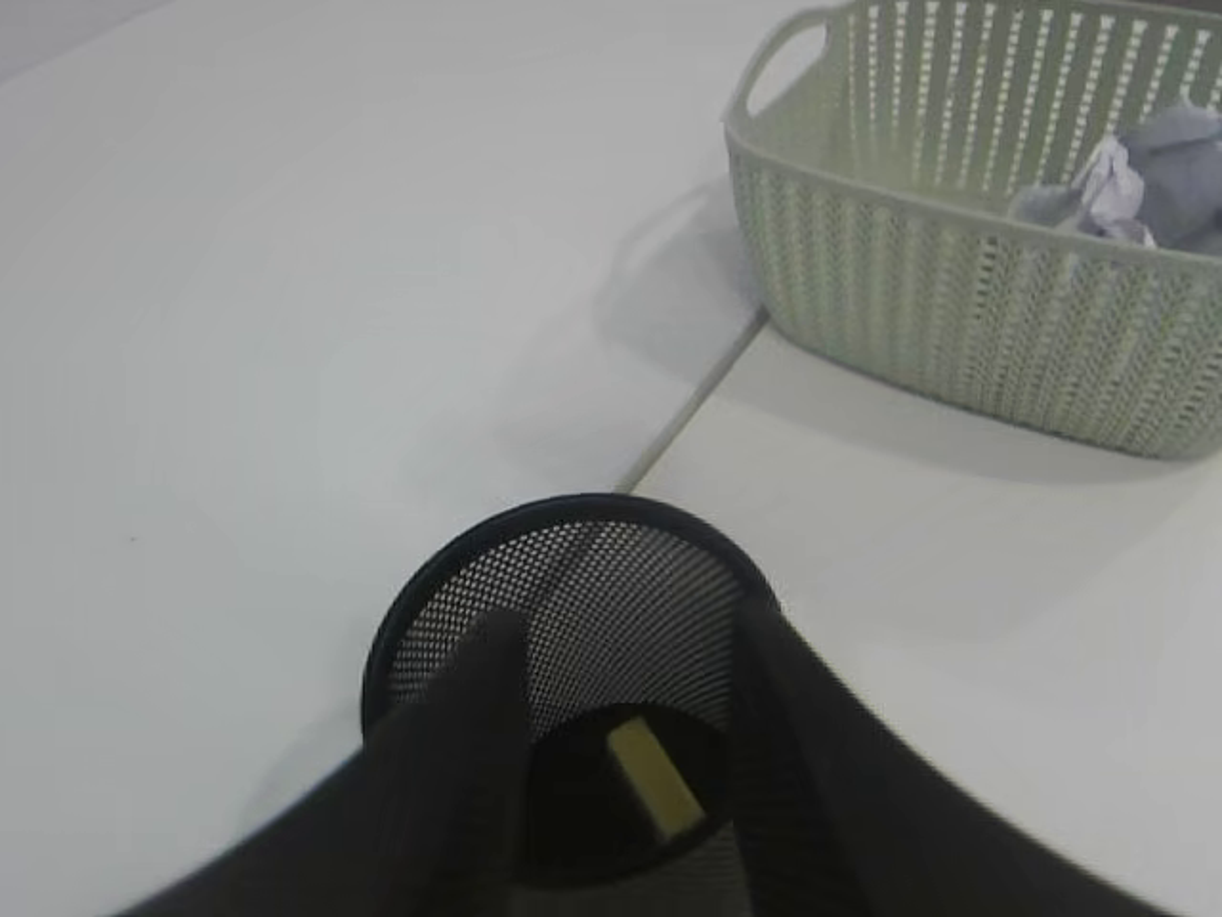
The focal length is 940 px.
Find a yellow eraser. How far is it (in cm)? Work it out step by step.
Location: (663, 793)
Endpoints: (635, 788), (675, 766)
Size in the image = √((675 − 635)² + (788 − 766)²) = 46 px
True size ≈ 1.2 cm
Distance from the camera = focal length × true size ÷ size in the image = 940 × 1.2 ÷ 46 = 24.5 cm
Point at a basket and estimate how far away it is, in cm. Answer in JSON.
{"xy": [1016, 354], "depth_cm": 31.1}
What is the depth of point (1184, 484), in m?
0.32
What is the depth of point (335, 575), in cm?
33.3
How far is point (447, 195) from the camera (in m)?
0.50
